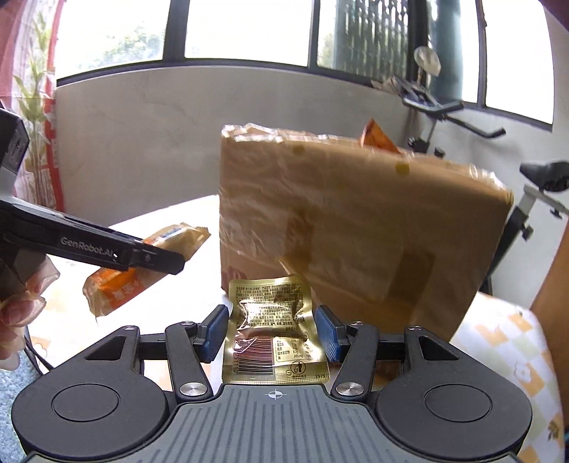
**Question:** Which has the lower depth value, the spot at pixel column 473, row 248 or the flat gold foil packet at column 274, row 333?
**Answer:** The flat gold foil packet at column 274, row 333.

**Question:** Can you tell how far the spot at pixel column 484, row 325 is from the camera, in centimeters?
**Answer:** Approx. 32.5 cm.

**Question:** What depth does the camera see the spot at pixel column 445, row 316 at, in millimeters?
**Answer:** Approx. 194 mm.

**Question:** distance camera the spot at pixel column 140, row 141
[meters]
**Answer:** Approx. 1.033 m.

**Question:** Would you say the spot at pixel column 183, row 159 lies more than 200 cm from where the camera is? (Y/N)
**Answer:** N.

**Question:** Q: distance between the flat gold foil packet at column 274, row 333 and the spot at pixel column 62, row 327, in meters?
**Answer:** Approx. 0.329 m.

